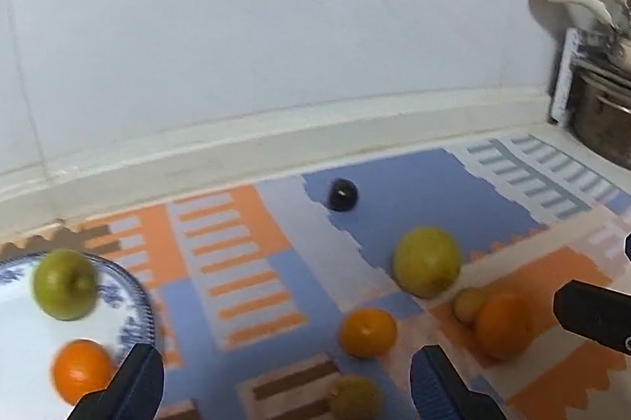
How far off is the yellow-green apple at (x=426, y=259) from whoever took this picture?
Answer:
Approx. 280 millimetres.
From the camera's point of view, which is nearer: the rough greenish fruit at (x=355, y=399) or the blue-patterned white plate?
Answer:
The rough greenish fruit.
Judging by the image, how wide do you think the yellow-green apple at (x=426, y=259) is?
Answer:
Approx. 49 millimetres.
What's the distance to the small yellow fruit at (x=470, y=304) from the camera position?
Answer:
Approx. 269 millimetres.
